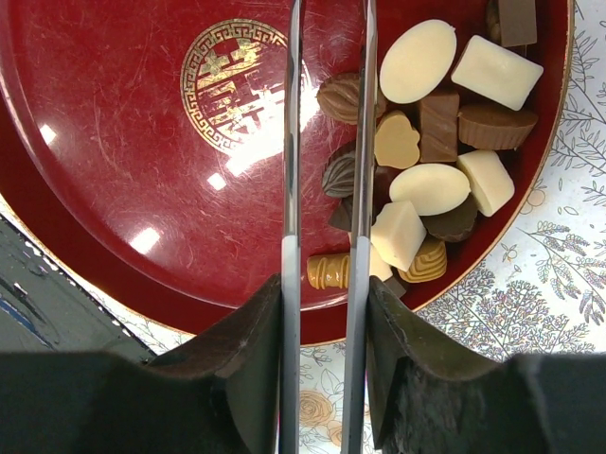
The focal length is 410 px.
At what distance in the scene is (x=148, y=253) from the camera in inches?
10.65

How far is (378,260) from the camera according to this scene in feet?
0.724

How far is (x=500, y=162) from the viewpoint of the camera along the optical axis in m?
0.194

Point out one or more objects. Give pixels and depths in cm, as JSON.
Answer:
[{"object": "red plate", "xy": [112, 141], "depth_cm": 24.1}]

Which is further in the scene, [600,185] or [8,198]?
[8,198]

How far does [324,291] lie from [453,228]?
92 mm

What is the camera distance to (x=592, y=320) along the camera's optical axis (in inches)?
9.71

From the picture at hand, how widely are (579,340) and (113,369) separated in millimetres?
301

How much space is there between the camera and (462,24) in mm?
186

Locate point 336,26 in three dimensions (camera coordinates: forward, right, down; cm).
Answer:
(19.7, 1.6, -9.6)

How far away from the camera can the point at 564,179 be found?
21.3 cm

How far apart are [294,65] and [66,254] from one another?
0.195m

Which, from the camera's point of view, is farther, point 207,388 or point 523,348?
point 523,348

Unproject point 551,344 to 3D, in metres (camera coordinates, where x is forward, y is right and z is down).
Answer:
(0.259, 0.165, 0.078)

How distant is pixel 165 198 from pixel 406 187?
142 millimetres

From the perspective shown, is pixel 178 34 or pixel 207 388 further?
pixel 178 34

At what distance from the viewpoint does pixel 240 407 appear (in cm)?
6.1

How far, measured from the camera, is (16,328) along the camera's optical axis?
31.8cm
